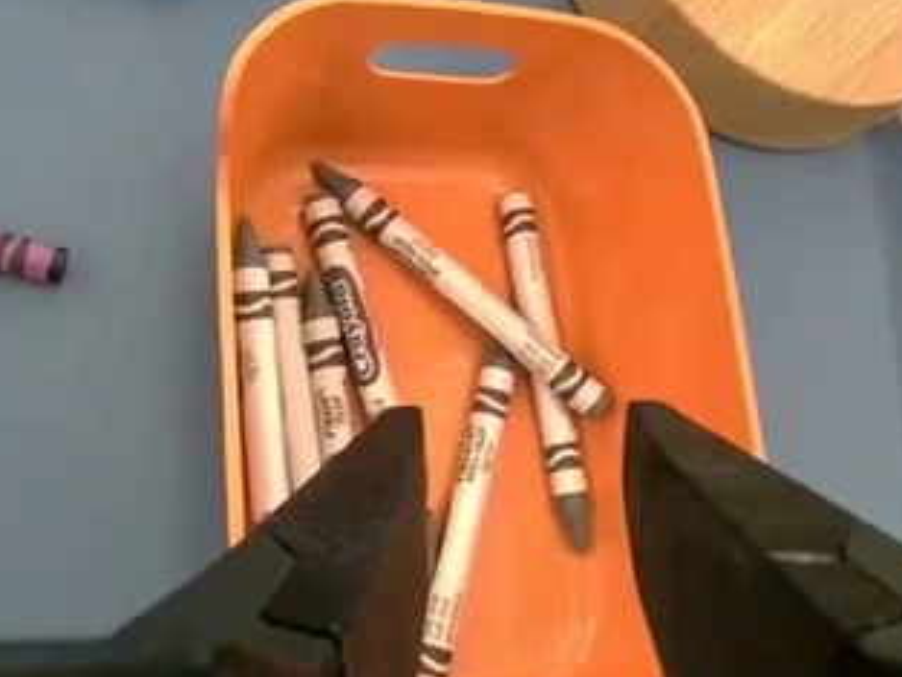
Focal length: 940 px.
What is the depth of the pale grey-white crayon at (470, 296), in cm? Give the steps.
Physical size ≈ 9.2 cm
Edges: (314, 163), (603, 410)
Size in pixels = √((603 − 314)² + (410 − 163)²) = 380 px
Distance = focal length × physical size / size in pixels = 940 × 9.2 / 380 = 22.8 cm
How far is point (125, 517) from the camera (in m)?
0.202
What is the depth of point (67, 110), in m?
0.220
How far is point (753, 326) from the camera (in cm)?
27.1
